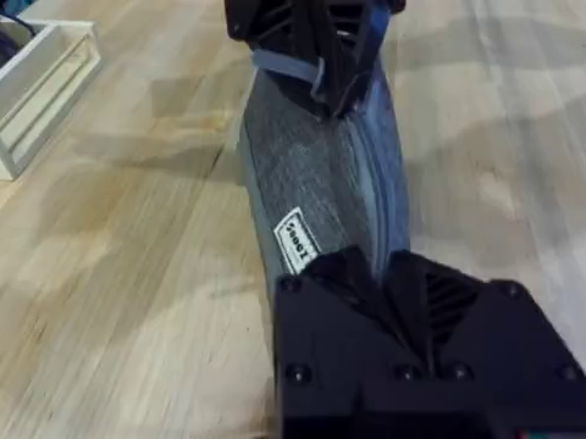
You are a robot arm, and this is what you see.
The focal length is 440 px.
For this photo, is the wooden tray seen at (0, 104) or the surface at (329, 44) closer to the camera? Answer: The surface at (329, 44).
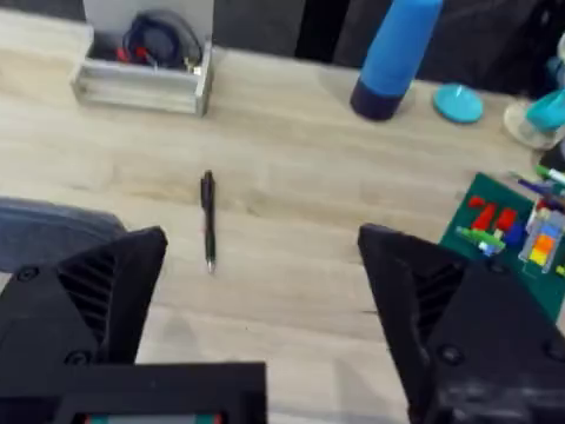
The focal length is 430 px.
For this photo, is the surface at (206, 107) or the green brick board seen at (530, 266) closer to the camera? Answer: The green brick board seen at (530, 266).
